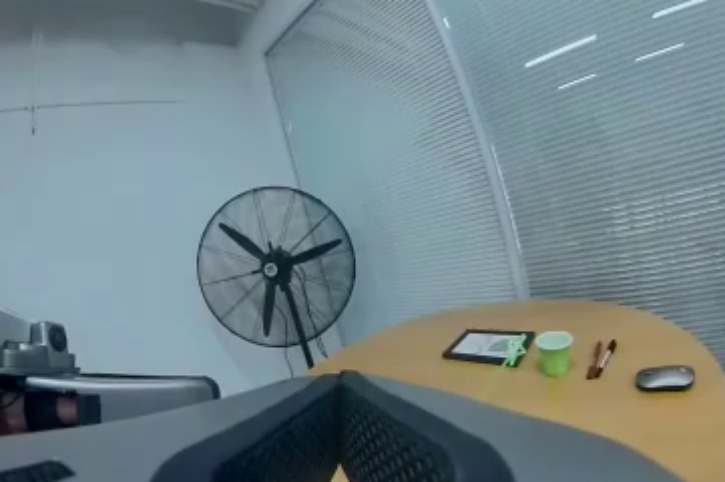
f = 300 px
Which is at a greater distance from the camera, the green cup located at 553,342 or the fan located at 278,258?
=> the fan
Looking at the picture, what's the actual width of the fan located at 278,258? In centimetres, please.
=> 75.7 centimetres
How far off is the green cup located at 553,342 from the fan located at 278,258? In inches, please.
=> 45.9 inches
